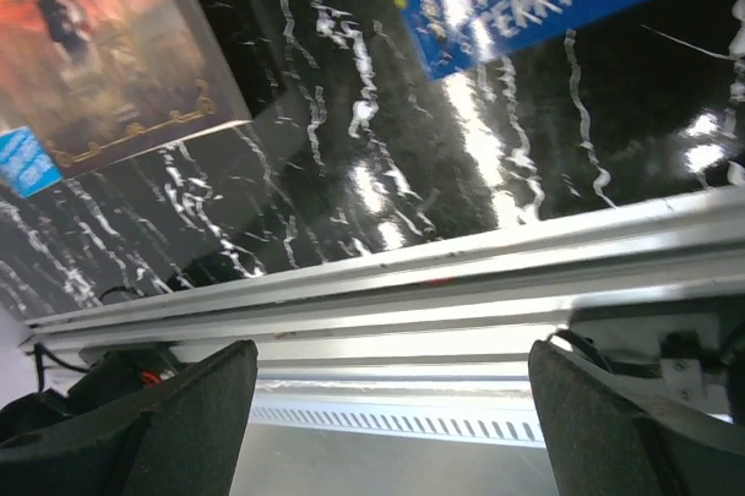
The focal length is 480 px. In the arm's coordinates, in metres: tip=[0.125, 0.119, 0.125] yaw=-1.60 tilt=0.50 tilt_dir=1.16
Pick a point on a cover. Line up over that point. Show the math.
Cover: pixel (107, 74)
Going straight down, the gripper lands at: (504, 189)
Gap right in the image ≈ -0.213 m
Gap up in the image ≈ 0.039 m
Image right, in the arm's axes = (cos(yaw), sin(yaw)) = (cos(-1.60), sin(-1.60)) = (-0.029, -1.000)
Image up, in the arm's axes = (-sin(yaw), cos(yaw)) = (1.000, -0.029)
Move = gap right * image right + gap up * image up = -0.213 * (-0.029, -1.000) + 0.039 * (1.000, -0.029) = (0.045, 0.212) m
New position = tip + move = (0.125, 0.119) + (0.045, 0.212) = (0.170, 0.331) m
Distance to move = sqrt(0.045^2 + 0.212^2) = 0.217 m
Lined up before the move (within 0.02 m)? 0.217 >= 0.02, so no
